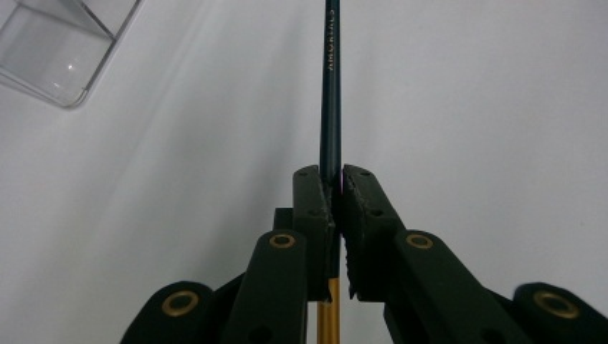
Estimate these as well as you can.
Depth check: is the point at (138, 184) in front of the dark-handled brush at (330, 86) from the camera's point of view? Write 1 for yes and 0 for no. 0
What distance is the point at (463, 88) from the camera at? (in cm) 16.9
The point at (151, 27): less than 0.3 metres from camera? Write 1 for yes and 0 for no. 1
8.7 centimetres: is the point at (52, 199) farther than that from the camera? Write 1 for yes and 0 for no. 1
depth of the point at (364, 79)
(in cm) 16.7
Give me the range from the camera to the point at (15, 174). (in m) 0.151
